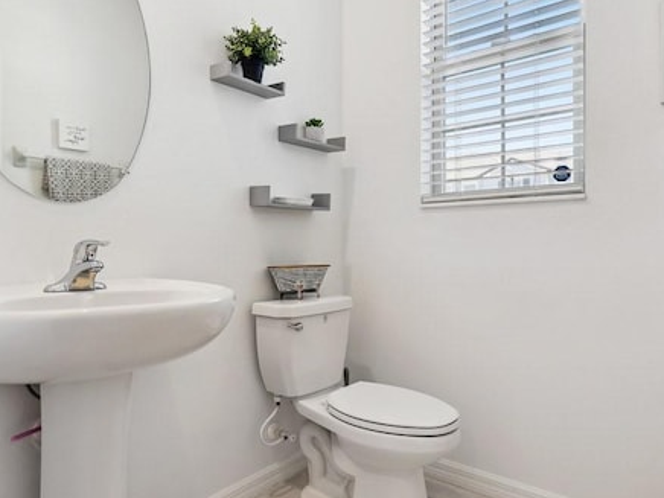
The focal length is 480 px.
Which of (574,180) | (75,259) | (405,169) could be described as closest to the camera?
(75,259)

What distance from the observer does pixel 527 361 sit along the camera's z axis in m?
1.76

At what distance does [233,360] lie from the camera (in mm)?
1744

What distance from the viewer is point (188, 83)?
1.57m

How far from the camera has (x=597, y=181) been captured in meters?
1.60

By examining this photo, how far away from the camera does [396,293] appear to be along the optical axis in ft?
6.81

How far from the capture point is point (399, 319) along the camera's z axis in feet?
6.79

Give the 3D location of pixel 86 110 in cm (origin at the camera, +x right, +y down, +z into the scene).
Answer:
(-69, -39, 133)

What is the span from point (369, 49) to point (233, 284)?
1.22 m

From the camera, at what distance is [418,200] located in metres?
2.00

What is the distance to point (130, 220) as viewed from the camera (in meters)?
1.43

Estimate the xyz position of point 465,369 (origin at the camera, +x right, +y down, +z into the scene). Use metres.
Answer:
(0.52, 0.47, 1.90)

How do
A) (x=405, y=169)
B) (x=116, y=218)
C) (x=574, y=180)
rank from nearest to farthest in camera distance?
(x=116, y=218) → (x=574, y=180) → (x=405, y=169)

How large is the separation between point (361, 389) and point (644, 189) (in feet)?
3.73

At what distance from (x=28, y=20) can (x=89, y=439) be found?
3.46ft

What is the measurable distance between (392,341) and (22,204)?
1.46 metres

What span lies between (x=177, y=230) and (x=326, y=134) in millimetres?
899

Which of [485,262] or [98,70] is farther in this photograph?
[485,262]

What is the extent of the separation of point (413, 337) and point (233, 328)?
76cm

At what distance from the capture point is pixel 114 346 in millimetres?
891

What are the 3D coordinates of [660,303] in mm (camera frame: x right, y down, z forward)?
(1021, 170, 1508)

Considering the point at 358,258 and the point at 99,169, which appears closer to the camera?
the point at 99,169
